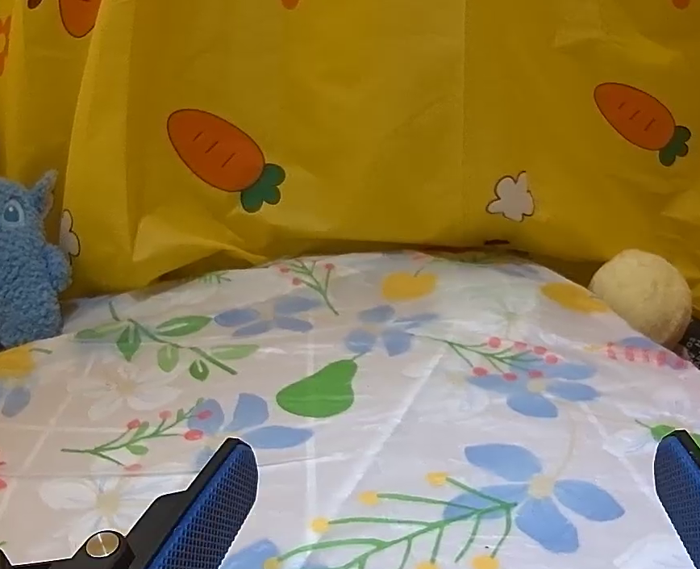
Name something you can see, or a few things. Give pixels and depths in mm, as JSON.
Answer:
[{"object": "flowered tablecloth", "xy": [398, 430], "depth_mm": 319}]

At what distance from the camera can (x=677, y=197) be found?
613 millimetres

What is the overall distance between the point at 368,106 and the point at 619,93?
14.06 inches

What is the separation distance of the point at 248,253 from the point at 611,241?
1.625ft

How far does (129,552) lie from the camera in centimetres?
7.1

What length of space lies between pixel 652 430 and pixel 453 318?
227 mm

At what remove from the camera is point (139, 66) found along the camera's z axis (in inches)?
17.77

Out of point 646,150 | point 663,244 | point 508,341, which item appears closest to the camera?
point 508,341

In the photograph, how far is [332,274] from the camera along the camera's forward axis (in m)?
0.569

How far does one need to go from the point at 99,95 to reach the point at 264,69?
19.8cm

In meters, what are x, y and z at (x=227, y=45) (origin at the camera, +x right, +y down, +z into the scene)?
(-0.158, -0.281, 0.528)

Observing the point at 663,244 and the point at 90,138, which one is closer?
the point at 90,138

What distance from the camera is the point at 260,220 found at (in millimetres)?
608

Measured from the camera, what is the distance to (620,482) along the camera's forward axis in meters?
0.249

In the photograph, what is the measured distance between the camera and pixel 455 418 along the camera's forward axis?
1.083 feet

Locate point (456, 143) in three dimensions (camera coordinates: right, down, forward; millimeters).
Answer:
(110, -154, 509)

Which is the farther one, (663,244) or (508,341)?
(663,244)

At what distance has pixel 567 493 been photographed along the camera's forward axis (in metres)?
0.248
